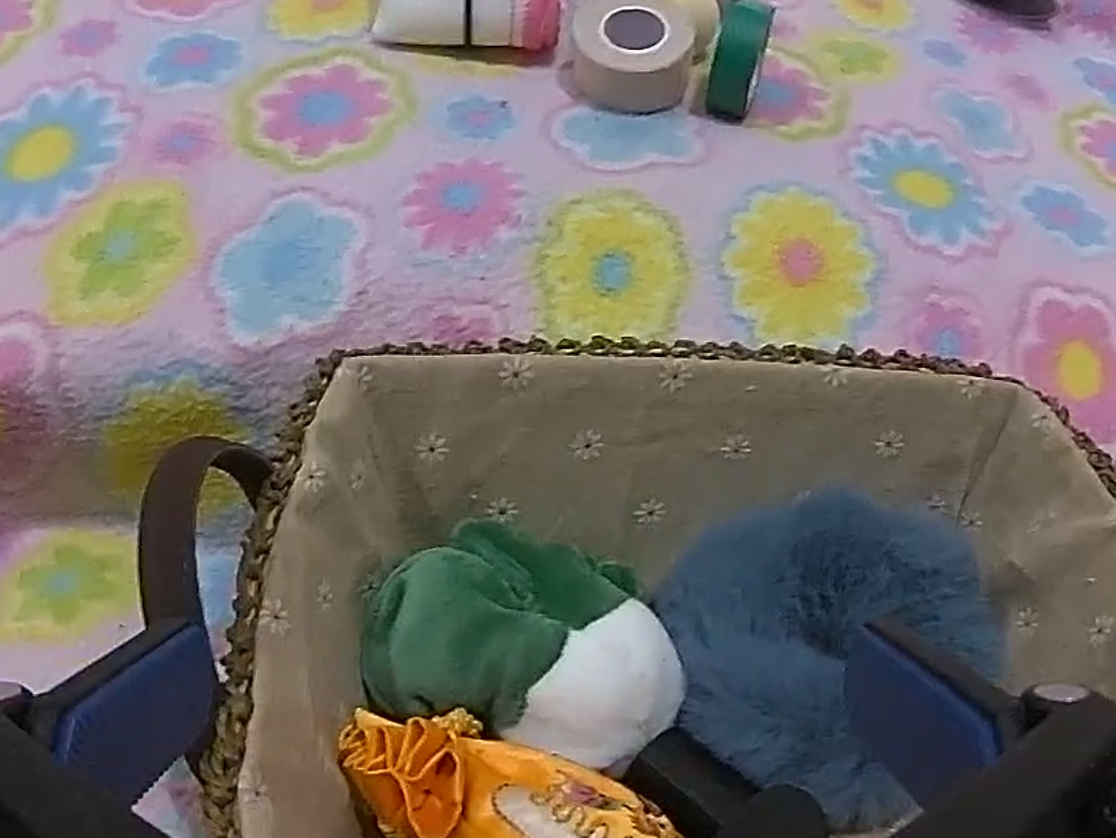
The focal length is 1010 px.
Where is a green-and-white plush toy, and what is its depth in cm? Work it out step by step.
Location: (506, 627)
Endpoints: (371, 600), (683, 682)
Size in the image = √((683 - 371)² + (682 - 600)²) = 323 px
Real size ≈ 8.7 cm
Distance from the camera = focal length · real size / size in the image = 1010 · 8.7 / 323 = 27.2 cm
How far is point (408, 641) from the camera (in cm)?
25.5
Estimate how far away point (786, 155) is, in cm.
36.6
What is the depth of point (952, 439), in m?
0.30
